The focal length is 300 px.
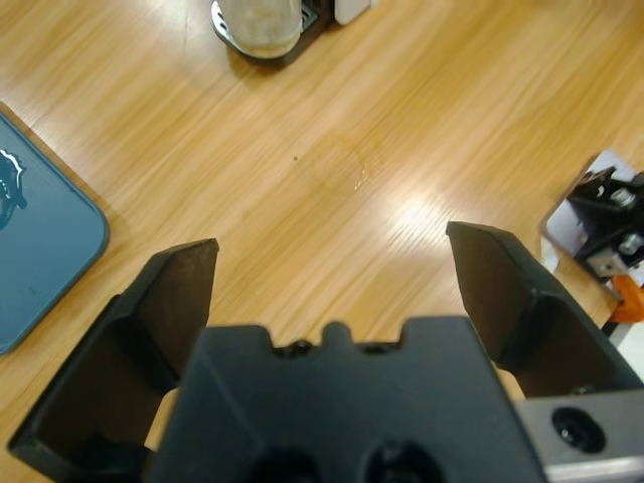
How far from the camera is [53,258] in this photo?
10.45 inches

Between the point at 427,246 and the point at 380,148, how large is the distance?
0.343 feet

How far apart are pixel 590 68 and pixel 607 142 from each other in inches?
3.25

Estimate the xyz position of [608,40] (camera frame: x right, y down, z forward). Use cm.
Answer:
(30.7, -24.2, 31.1)

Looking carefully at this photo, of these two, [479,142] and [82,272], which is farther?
[479,142]

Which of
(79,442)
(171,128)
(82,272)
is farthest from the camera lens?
(171,128)

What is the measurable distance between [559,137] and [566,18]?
0.462 feet

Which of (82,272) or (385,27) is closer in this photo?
(82,272)

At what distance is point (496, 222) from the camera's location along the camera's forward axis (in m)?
0.288

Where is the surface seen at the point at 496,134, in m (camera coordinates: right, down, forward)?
(0.167, -0.126, 0.296)

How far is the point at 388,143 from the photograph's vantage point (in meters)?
0.291

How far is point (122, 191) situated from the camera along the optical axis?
276mm

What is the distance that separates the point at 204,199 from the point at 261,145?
74 millimetres

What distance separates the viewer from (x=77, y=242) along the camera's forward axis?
0.878 feet

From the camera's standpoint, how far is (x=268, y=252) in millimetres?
278

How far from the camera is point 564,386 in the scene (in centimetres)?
6.9

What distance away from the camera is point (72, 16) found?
28.8 cm
